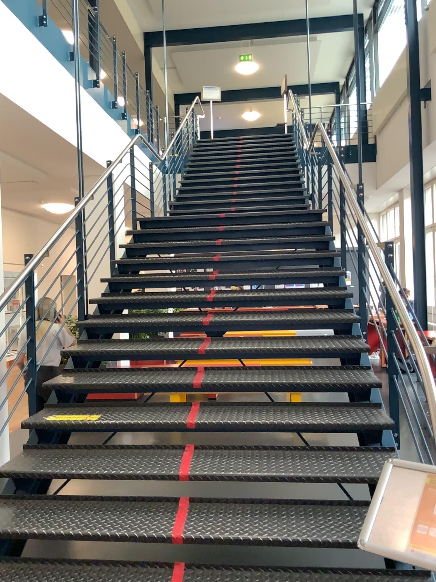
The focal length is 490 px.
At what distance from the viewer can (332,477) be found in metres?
2.49

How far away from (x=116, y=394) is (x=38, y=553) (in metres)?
1.08

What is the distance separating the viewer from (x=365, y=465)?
2553 millimetres

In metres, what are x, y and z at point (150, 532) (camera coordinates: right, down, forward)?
(-0.31, 1.10, 2.24)

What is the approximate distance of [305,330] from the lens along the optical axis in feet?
11.9

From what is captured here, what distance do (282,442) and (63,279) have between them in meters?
1.99

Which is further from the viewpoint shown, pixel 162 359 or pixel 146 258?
pixel 146 258

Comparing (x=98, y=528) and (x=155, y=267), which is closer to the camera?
(x=98, y=528)

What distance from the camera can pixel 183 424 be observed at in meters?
2.97

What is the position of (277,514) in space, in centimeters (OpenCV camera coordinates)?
(29, 108, 239)

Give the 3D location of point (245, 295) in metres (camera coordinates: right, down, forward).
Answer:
(0.23, 0.04, 4.12)

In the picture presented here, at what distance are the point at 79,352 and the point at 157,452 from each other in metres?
1.26

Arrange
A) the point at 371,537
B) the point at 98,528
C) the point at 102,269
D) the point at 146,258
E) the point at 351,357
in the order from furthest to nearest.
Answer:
the point at 146,258, the point at 102,269, the point at 351,357, the point at 98,528, the point at 371,537

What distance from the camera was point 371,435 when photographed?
2.76 m

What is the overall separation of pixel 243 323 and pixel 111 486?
1591 mm

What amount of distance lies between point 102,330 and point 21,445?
1.09m

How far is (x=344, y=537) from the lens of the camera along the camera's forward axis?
7.00 ft

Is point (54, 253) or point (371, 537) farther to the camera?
point (54, 253)

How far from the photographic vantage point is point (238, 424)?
2.96 meters

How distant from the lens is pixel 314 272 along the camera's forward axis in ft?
14.5

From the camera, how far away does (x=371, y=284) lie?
145 inches

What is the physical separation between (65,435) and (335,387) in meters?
1.70

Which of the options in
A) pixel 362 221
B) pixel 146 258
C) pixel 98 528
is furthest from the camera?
pixel 146 258
